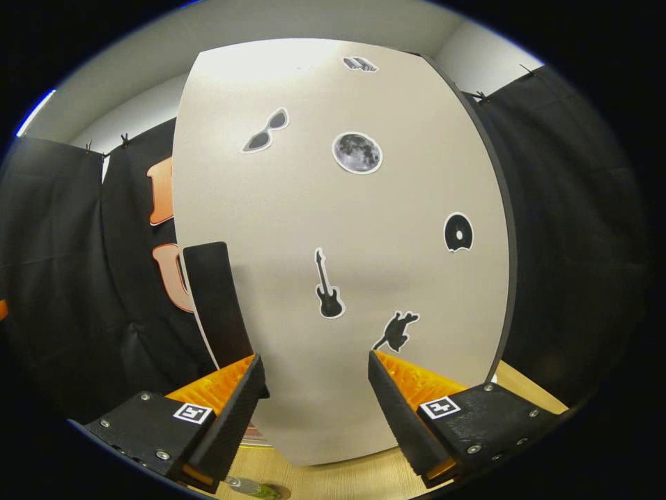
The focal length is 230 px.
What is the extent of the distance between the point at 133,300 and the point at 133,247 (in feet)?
0.699

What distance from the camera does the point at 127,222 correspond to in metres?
0.538

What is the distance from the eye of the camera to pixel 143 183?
0.625 m

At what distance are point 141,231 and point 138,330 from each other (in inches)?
16.05

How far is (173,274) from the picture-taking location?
0.620 metres

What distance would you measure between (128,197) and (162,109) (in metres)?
0.641

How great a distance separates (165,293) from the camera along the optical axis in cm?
60.1

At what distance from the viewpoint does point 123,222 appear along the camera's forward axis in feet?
1.717

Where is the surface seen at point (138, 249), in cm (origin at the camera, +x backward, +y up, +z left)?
(-56.0, 0.8, 67.5)

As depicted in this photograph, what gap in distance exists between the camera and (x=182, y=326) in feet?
1.962

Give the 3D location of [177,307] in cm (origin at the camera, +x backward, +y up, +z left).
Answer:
(-61.6, -22.9, 53.8)

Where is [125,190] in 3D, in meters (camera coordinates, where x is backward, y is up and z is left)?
(-0.556, 0.279, 0.797)

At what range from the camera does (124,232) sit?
518mm

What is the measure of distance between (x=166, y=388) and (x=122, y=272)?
44.3cm

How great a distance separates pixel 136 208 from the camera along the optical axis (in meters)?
0.600

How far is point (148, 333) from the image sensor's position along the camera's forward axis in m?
0.467
